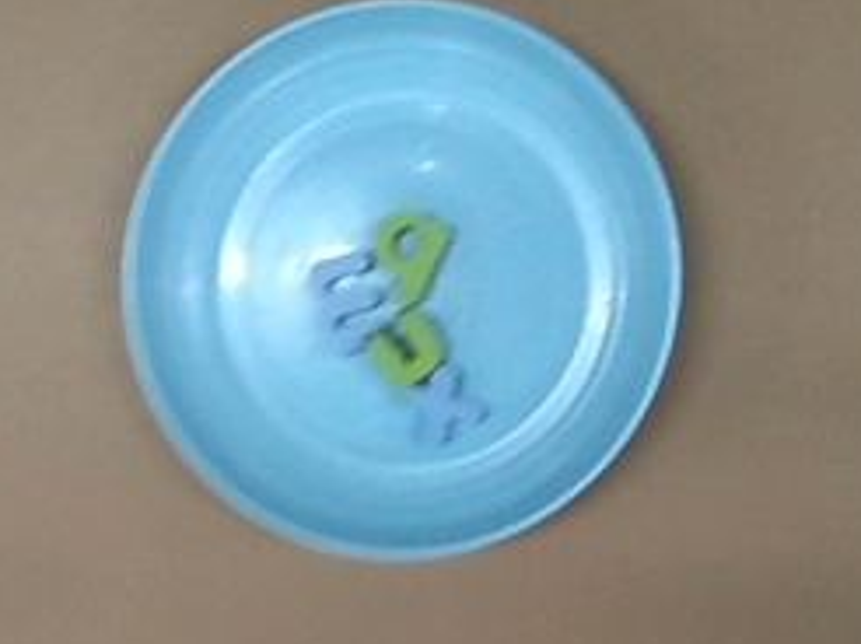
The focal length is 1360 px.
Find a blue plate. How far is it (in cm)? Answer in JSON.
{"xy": [407, 246], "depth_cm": 50.3}
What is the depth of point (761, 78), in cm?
48.0
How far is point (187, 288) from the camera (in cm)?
51.5
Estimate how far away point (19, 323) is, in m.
0.537
